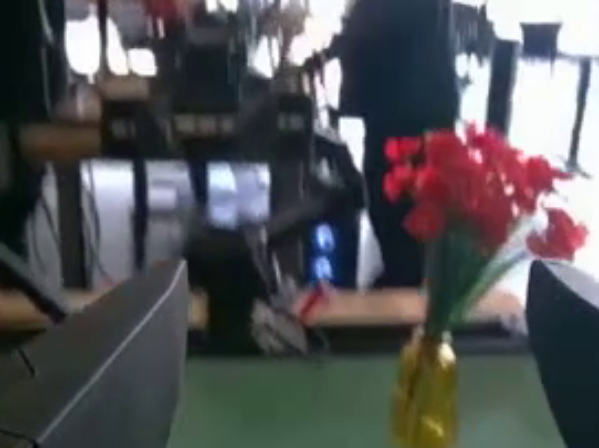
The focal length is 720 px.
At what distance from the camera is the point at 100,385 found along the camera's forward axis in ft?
0.232

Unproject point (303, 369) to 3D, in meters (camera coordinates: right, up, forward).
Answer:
(0.005, -0.170, 0.859)

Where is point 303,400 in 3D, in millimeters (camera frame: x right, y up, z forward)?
(5, -192, 802)

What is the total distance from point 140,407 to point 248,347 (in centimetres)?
74.1

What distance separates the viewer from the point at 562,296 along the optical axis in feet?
0.313

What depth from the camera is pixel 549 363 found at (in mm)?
99

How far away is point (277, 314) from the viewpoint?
81.6cm

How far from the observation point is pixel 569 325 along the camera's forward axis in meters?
0.094

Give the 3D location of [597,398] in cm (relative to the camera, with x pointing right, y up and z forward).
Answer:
(3.6, -2.1, 8.8)

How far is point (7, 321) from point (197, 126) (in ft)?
1.068

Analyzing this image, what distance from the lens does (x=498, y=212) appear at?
1.821ft

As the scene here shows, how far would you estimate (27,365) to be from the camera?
0.239ft

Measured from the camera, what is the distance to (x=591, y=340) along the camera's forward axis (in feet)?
0.290

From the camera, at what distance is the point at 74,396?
6.6 cm

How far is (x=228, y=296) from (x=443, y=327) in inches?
9.94
